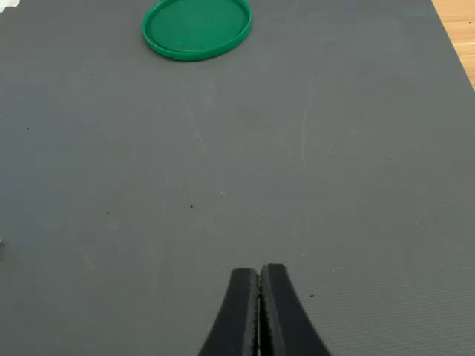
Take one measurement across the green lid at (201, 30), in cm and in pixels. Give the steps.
Physical size ≈ 8.9 cm
Edge pixels: (142, 30), (249, 30)
Size in the image = 249 - 142 = 107 px
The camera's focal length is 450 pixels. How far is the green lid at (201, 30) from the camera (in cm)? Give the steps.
Depth = focal length × physical size / size in the image = 450 × 8.9 / 107 = 37.4 cm
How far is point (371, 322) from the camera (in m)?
0.22
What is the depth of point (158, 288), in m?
0.24
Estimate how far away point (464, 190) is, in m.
0.26
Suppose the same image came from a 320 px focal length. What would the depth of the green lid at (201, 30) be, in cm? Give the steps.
Depth = focal length × physical size / size in the image = 320 × 8.9 / 107 = 26.6 cm
